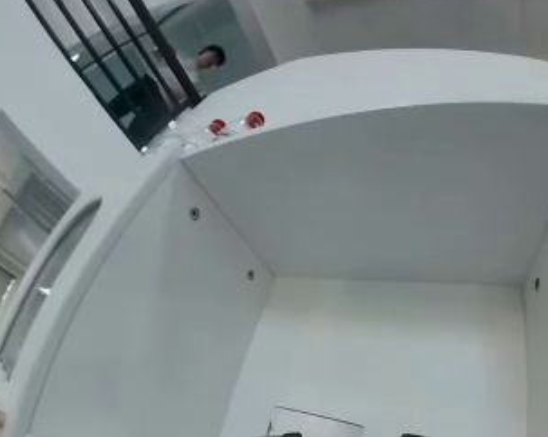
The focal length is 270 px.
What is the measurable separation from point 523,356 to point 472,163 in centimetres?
23.2

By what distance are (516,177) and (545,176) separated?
0.027 metres

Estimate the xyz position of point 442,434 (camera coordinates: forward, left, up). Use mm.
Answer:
(191, -170, -223)

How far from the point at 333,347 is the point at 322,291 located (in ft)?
0.309

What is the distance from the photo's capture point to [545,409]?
0.127 m

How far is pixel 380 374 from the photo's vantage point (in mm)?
274

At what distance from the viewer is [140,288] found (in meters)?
0.280

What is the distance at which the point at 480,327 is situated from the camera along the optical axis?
0.251 meters

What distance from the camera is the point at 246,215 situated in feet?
1.245

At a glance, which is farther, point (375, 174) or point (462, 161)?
point (375, 174)

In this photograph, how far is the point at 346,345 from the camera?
0.323 meters

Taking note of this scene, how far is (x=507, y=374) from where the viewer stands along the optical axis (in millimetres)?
197

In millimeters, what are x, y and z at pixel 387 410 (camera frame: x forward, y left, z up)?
(239, -122, -215)

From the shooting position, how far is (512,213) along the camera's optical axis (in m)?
0.210

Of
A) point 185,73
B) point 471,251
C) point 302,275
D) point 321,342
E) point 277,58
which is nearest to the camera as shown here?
point 471,251

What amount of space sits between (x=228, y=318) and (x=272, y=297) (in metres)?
0.092

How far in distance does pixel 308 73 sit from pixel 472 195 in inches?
64.56

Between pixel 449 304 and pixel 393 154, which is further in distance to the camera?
pixel 449 304

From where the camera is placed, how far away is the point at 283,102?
1314mm

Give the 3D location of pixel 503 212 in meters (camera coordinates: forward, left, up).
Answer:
(0.215, -0.220, 0.020)

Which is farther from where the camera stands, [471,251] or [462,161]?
[471,251]

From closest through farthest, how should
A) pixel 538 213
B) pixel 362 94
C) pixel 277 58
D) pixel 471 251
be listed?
pixel 538 213
pixel 471 251
pixel 362 94
pixel 277 58

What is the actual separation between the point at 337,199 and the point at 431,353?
0.709 feet
